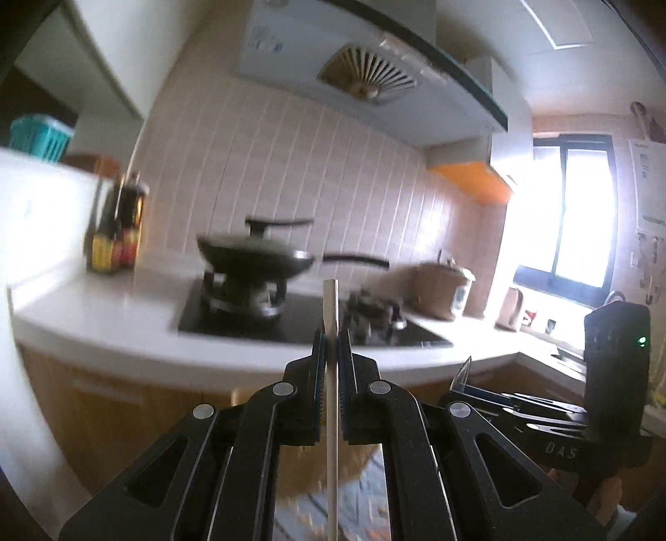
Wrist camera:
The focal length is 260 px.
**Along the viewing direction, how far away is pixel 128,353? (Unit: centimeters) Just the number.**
26.2

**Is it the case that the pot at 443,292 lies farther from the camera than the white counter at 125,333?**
yes

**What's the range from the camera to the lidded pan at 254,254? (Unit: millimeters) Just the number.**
505

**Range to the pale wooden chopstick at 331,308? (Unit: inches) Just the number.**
4.9

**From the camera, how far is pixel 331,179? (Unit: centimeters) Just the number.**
95.6

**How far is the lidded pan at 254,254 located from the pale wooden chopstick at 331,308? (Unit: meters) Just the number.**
0.416

